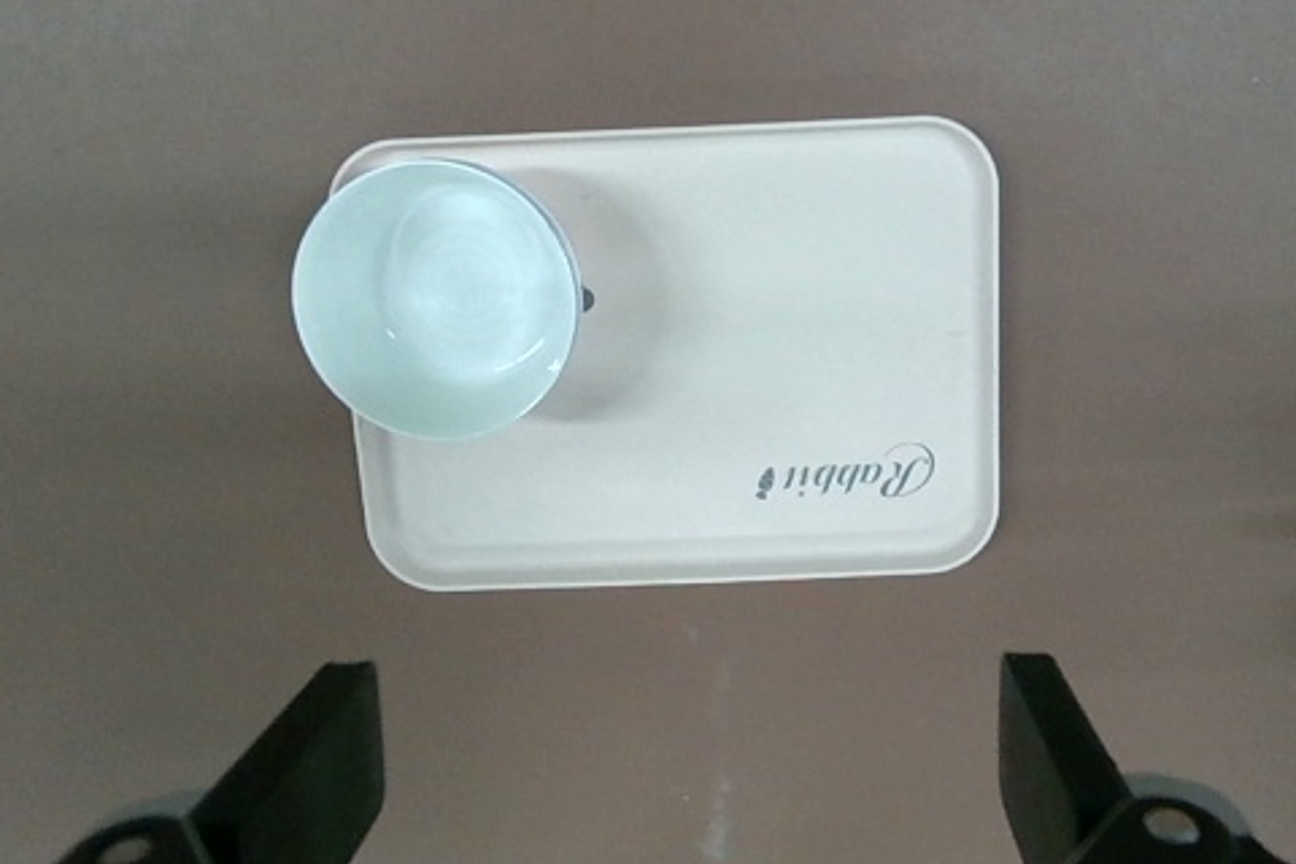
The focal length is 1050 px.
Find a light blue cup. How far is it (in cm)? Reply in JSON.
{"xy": [433, 276], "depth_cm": 47.9}
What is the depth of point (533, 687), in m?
0.536
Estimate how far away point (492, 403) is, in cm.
46.6
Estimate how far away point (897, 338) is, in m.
0.499
